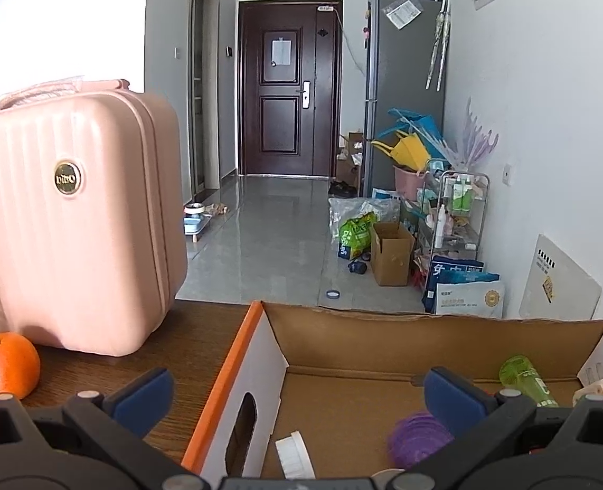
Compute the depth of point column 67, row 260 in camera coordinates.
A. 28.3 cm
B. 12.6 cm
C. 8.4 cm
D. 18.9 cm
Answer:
A. 28.3 cm
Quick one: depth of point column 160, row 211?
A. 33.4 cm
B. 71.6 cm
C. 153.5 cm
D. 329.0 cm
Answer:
A. 33.4 cm
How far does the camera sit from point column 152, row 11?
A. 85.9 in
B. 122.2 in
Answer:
A. 85.9 in
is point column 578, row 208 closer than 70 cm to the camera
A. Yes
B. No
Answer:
B. No
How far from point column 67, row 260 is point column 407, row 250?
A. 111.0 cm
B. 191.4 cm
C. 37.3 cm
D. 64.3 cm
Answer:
B. 191.4 cm
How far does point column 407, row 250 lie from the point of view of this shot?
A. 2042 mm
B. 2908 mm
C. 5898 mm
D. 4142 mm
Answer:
A. 2042 mm
